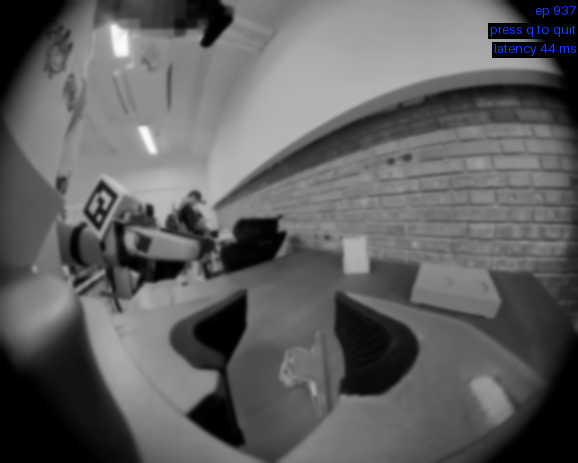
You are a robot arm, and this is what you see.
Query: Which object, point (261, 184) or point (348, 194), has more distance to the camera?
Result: Point (261, 184).
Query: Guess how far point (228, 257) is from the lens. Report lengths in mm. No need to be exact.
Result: Roughly 705 mm.
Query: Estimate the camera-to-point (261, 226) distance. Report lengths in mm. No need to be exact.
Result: Roughly 771 mm.
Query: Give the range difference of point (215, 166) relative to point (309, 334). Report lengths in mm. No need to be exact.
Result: Roughly 2176 mm.
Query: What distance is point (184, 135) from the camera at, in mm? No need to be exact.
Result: Roughly 2358 mm.
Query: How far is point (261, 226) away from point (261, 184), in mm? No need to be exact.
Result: Roughly 739 mm.
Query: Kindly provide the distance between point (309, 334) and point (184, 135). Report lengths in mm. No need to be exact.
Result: Roughly 4047 mm.
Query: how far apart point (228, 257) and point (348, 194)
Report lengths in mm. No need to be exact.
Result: Roughly 714 mm.
